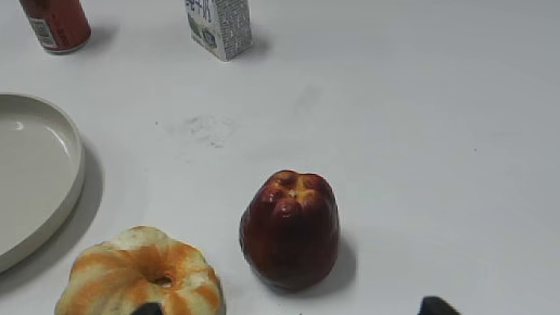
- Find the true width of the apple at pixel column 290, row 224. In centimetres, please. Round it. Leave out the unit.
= 7
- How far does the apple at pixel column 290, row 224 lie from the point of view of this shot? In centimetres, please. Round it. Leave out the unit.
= 33
